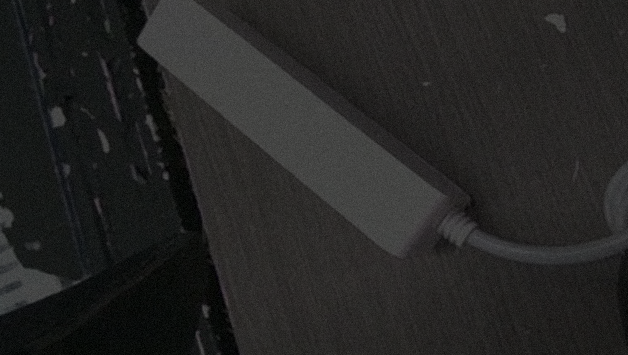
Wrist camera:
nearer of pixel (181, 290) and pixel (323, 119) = pixel (181, 290)
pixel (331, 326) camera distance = 327 millimetres
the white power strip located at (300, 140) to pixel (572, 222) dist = 117 millimetres
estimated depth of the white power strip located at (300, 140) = 286 millimetres
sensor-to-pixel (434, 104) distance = 313 millimetres
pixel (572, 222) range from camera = 284 millimetres
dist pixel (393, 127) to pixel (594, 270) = 107 millimetres
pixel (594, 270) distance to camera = 280 millimetres
